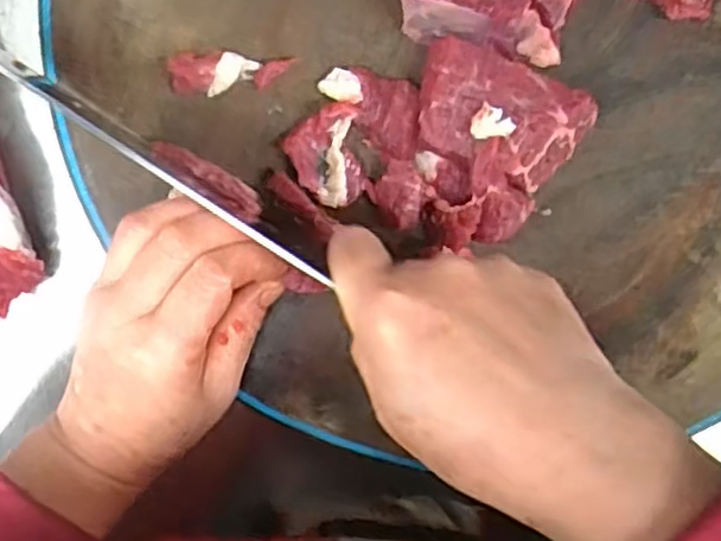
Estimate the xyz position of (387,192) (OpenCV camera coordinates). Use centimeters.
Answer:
(1.2, -3.4, 34.2)

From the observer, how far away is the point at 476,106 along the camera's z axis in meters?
0.33

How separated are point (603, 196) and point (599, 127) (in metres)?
0.03

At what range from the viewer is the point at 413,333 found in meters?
0.25

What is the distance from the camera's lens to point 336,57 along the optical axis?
34.9cm

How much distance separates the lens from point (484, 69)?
32.8 cm

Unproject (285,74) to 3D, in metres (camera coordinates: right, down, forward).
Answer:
(-0.033, -0.086, 0.346)

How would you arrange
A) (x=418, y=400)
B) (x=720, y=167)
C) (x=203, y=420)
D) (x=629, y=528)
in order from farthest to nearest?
1. (x=720, y=167)
2. (x=203, y=420)
3. (x=418, y=400)
4. (x=629, y=528)

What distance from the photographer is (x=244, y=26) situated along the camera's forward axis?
0.34 m

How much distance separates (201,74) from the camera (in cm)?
33.3

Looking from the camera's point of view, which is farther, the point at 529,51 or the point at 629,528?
the point at 529,51

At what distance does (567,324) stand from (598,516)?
0.209ft

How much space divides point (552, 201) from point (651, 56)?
7.9 cm

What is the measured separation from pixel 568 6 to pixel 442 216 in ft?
0.33

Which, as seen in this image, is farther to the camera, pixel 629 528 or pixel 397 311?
pixel 397 311

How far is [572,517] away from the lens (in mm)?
232

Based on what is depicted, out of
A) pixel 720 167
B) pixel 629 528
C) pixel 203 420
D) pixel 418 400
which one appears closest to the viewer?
pixel 629 528

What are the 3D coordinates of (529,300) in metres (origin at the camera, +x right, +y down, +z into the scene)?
(0.056, 0.010, 0.261)

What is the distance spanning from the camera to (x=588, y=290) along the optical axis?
36.0cm

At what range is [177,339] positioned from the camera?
11.62 inches

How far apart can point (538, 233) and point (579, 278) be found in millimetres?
28

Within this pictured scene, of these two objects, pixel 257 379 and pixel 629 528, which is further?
pixel 257 379

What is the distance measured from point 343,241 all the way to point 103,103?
14.2 cm
